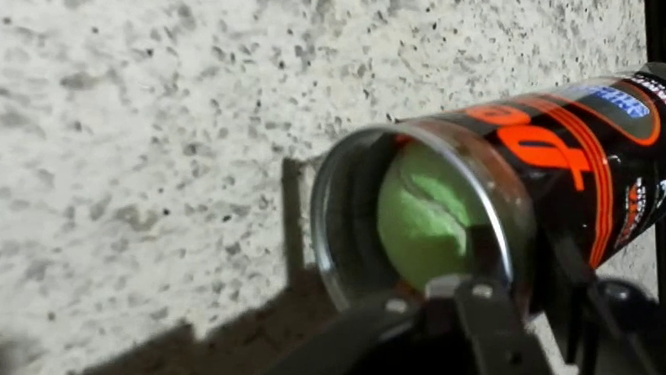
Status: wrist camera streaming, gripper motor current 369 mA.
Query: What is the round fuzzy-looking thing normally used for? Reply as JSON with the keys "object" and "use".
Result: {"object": "tennis ball", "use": "being hit back and forth with rackets in a game of tennis"}
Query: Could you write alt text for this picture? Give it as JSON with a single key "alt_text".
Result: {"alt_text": "A green tennis ball inside an open can with a black and orange label, lying on a speckled pale surface with dark gripper parts in the foreground."}
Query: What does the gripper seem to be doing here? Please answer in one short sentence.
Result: It seems to be reaching for or handling an open can with a ball inside.
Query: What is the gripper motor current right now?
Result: 369 mA
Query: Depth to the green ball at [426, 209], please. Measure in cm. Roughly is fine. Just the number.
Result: 18
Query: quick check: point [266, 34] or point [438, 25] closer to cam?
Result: point [266, 34]
